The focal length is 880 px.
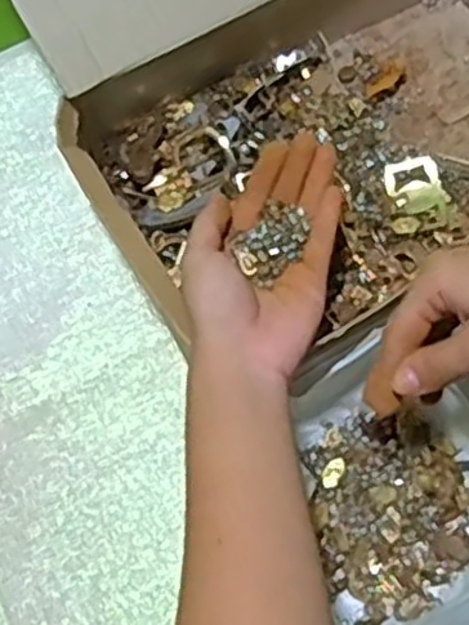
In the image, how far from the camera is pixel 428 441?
0.536 meters

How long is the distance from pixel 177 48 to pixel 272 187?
0.470 feet

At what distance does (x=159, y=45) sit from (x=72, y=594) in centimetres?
34.0

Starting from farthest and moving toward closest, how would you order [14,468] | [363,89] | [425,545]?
[363,89]
[14,468]
[425,545]

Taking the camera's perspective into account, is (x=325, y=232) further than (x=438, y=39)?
No

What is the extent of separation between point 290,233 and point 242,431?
0.118 m

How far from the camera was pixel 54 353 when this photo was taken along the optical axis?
1.983 ft

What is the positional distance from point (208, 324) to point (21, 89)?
1.082ft

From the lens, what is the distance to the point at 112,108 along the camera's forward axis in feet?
1.874

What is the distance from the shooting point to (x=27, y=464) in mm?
576

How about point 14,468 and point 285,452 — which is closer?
point 285,452

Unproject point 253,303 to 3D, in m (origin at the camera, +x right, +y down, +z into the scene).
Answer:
(0.010, -0.005, 0.449)

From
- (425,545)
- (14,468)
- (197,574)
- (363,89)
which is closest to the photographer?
(197,574)

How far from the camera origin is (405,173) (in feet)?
1.898

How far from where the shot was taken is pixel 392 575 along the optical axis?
522 millimetres

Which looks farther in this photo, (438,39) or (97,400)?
(438,39)

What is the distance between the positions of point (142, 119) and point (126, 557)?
0.287 m

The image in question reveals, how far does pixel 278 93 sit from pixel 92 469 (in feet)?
0.935

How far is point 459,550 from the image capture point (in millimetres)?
521

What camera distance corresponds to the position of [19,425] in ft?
1.924

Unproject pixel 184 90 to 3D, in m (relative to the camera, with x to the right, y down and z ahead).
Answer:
(-0.035, -0.156, 0.610)

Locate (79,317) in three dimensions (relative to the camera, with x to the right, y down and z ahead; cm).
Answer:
(-10.5, 0.3, 61.2)

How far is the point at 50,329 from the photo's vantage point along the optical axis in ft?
2.006
